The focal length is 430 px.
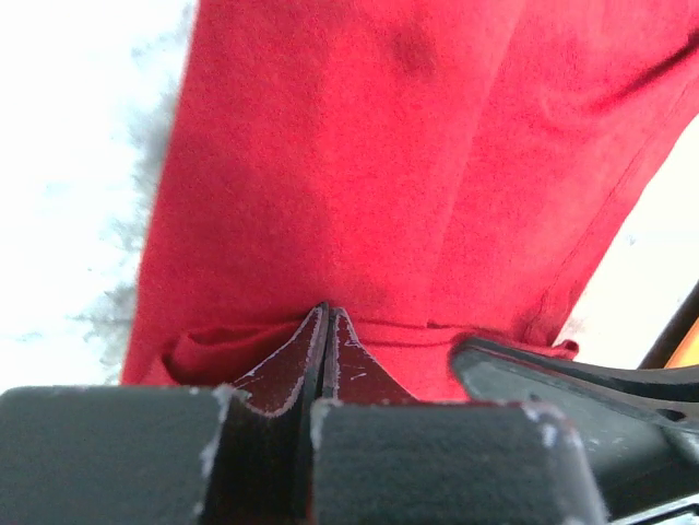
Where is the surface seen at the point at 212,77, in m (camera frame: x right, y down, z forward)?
(-0.032, -0.045, 0.101)

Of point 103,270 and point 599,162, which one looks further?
point 599,162

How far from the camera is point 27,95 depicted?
0.286 ft

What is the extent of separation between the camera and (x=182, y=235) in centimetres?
11.5

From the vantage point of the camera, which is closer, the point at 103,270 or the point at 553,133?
the point at 103,270

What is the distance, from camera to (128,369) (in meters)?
0.124

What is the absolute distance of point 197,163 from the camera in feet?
0.356

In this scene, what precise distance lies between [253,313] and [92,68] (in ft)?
0.251

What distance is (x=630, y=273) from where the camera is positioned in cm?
31.0

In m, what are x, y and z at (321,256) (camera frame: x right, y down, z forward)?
(-0.008, -0.003, 0.138)

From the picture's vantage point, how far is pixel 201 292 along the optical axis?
4.87 inches

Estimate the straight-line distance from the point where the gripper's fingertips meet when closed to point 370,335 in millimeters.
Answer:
23

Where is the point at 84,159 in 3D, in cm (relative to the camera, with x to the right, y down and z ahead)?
(-6.1, -2.4, 9.7)

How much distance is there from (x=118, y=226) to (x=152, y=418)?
90 millimetres

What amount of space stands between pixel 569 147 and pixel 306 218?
4.82 inches

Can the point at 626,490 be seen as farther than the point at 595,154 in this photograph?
No

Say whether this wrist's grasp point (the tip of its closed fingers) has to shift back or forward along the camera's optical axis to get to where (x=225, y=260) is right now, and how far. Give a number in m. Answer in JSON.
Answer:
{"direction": "back", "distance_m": 0.026}

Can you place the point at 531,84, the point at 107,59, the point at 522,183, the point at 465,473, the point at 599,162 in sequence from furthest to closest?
the point at 599,162
the point at 522,183
the point at 531,84
the point at 107,59
the point at 465,473

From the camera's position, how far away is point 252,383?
0.081 m

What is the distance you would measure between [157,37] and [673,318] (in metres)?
0.507

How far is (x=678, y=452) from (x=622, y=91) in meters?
0.144

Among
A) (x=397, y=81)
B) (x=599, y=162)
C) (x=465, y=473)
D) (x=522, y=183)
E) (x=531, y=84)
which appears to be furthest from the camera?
(x=599, y=162)

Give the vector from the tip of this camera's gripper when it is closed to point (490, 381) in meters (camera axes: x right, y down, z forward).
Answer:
(0.067, 0.032, 0.032)

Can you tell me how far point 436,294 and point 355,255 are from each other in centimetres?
5.0

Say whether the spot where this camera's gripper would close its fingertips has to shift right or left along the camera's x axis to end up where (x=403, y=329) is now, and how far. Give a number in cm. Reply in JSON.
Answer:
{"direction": "right", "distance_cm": 2.8}

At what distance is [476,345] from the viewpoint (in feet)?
0.633

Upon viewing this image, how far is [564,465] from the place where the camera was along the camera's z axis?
0.100ft
